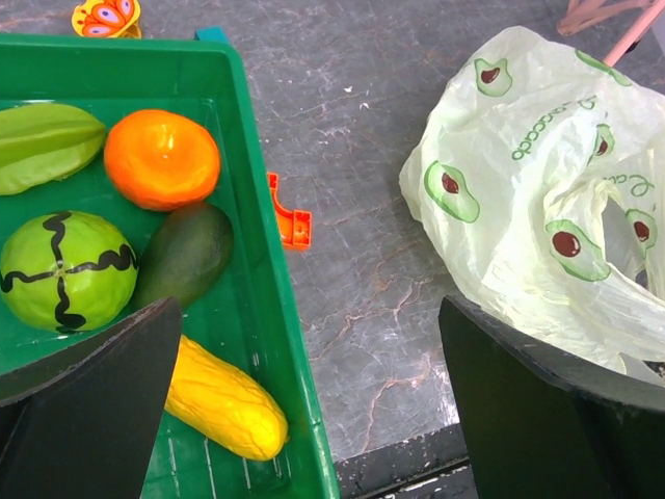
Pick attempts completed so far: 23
Given point (461, 476) and the oblong yellow fruit at (225, 399), return the one closer to the camera. The oblong yellow fruit at (225, 399)
distance the ribbed light green star-shaped fruit at (29, 149) and the dark green avocado-like fruit at (184, 253) Around 5.1in
Find the distance between the ribbed light green star-shaped fruit at (29, 149) and the camera. Around 11.9in
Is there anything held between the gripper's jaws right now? No, the jaws are open with nothing held between them.
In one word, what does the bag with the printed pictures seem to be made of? Plastic
Checking: how far is the round orange fruit at (161, 158) from my camera right now? Around 12.6in
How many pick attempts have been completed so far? 23 pick attempts
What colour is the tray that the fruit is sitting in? Green
